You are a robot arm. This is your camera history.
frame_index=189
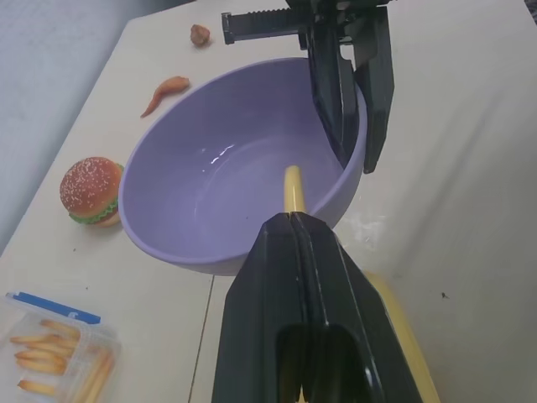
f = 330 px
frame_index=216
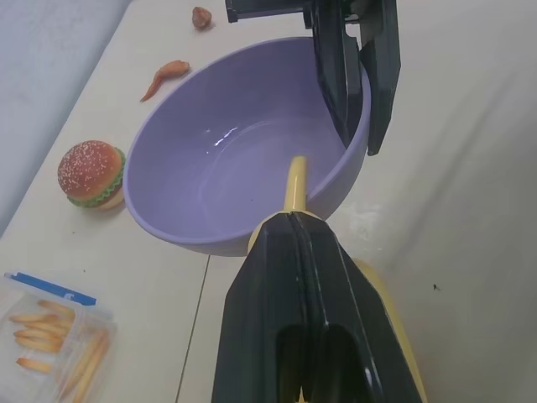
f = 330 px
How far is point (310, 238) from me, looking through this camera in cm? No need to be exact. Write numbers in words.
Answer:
Seven centimetres.
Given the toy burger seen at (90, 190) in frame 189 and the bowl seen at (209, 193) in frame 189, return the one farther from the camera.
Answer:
The toy burger.
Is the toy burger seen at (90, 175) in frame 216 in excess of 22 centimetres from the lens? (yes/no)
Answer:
Yes.
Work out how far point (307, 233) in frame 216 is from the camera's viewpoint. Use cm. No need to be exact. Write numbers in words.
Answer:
Seven centimetres.
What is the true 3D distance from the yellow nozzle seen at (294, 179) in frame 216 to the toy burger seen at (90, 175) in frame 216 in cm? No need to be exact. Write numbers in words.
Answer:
Thirty-two centimetres.
